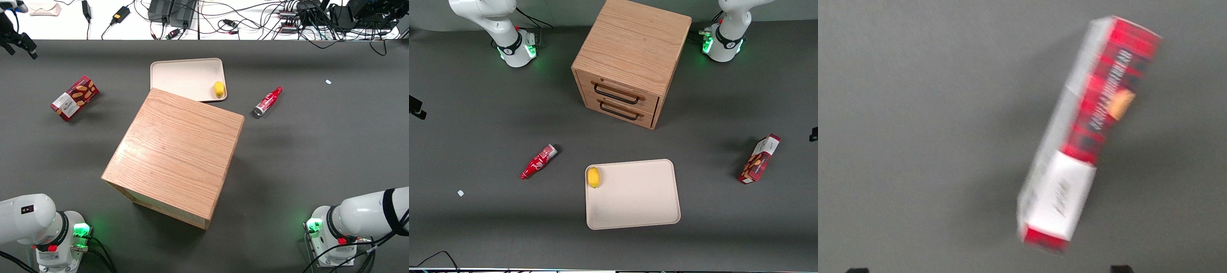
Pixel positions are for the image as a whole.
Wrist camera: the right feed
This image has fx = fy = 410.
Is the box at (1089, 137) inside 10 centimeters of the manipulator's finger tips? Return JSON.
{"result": false}

